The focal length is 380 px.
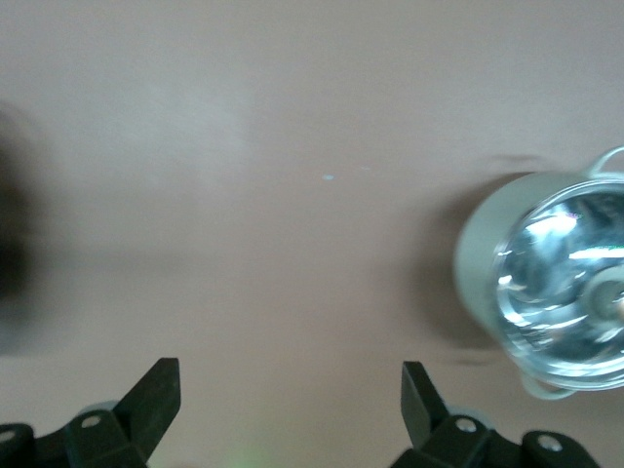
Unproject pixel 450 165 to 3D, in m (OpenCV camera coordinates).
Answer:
(0.192, -0.103, 0.533)

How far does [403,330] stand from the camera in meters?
0.584

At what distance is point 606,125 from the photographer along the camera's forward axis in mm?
513

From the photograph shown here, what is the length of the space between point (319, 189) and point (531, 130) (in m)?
0.306

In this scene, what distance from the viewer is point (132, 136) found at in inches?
21.40

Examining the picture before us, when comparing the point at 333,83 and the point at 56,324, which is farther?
the point at 56,324

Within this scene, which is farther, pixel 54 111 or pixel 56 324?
pixel 56 324

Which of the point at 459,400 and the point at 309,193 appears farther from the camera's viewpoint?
the point at 459,400

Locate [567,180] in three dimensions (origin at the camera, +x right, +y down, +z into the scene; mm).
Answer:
(286, -65, 424)

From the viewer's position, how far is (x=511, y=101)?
51.3 centimetres

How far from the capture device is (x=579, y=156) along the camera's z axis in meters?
0.523

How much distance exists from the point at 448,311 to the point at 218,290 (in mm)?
354

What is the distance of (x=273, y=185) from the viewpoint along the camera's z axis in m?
0.548

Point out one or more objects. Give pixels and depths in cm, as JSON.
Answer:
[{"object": "pot", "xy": [562, 284], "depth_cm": 51.2}]

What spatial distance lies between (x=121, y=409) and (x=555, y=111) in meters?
0.600

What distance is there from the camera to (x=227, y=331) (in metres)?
0.597

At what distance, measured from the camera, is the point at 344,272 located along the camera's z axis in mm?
570
